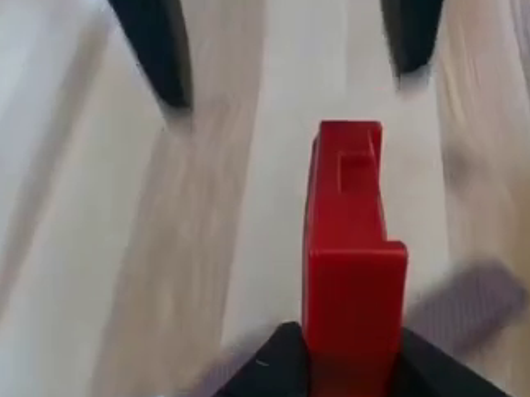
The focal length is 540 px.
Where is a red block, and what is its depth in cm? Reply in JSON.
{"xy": [355, 263], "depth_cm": 8.2}
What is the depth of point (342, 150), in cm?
11.5
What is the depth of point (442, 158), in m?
0.237
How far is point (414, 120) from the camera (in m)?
0.250
